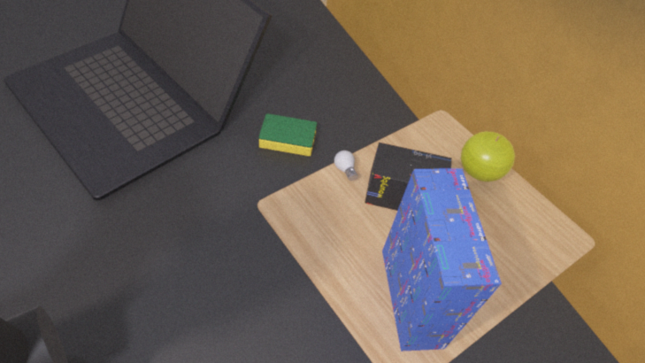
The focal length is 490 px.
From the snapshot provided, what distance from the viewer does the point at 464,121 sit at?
1.32m

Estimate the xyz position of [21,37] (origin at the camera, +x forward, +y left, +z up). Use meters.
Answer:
(0.954, 0.600, 0.287)

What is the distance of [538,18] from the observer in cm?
101.2

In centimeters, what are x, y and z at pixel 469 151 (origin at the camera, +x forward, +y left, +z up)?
(79.9, -23.8, 4.8)

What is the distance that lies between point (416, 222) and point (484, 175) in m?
0.28

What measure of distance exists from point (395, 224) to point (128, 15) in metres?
0.68

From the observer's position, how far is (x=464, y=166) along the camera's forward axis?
816mm

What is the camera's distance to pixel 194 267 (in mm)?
688

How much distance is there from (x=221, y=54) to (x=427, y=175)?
1.405ft

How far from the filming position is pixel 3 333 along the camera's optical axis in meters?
0.37

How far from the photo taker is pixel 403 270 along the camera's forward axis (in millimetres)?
629

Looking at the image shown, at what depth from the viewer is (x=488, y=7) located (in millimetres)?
1122

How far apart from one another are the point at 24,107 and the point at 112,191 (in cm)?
25.3

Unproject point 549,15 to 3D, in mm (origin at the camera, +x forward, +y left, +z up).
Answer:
(988, -451, 330)

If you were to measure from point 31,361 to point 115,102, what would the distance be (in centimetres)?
54.0

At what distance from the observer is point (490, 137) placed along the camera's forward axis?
2.605 ft

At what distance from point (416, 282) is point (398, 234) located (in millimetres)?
86

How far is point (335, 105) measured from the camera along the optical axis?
91.9 cm
